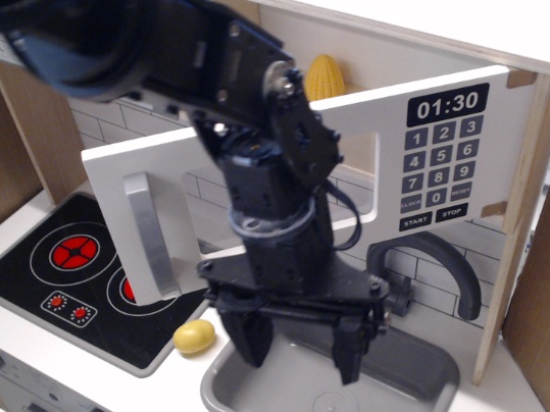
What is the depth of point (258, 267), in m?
0.298
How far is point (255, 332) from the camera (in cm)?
34.7
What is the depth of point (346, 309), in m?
0.307
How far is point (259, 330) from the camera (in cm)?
35.2
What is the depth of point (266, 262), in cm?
29.4
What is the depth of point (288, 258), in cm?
28.7
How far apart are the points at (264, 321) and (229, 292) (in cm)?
3.9
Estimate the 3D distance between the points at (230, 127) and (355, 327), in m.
0.112
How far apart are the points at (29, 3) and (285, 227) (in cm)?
14.9
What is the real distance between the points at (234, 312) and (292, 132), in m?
0.119
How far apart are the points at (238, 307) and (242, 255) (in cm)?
2.8
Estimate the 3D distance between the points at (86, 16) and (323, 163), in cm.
13.5
